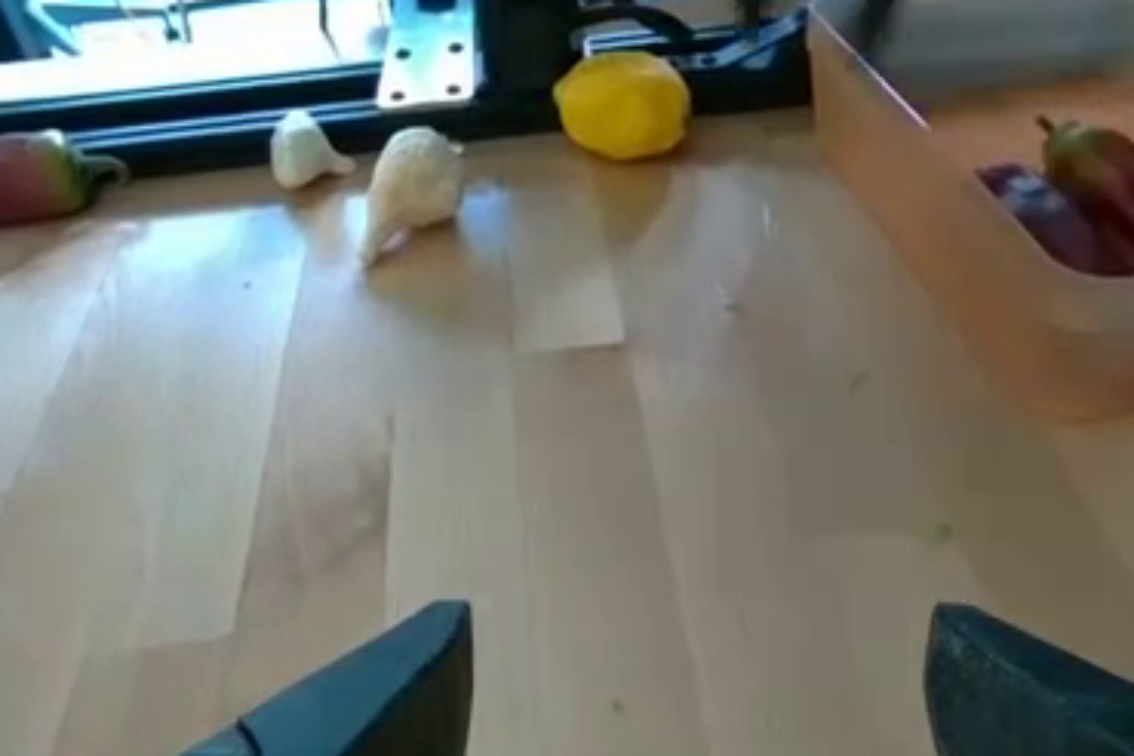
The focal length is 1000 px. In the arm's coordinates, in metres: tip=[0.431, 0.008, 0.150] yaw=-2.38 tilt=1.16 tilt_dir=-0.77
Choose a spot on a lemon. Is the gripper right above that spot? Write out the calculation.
Lemon: at (625, 106)
Going straight down, the gripper lands: below the image
Error right in the image: about -0.018 m
Error up in the image: about 0.413 m
Image right, in the arm's axes = (cos(yaw), sin(yaw)) = (cos(-2.38), sin(-2.38)) = (-0.724, -0.690)
Image up, in the arm's axes = (-sin(yaw), cos(yaw)) = (0.690, -0.724)
Move = error right * image right + error up * image up = -0.018 * (-0.724, -0.690) + 0.413 * (0.690, -0.724) = (0.298, -0.287) m
New position = tip + move = (0.431, 0.008) + (0.298, -0.287) = (0.729, -0.279) m
Distance to move = sqrt(0.298^2 + (-0.287)^2) = 0.414 m
Lined up (within 0.02 m)? 0.414 >= 0.02, so no
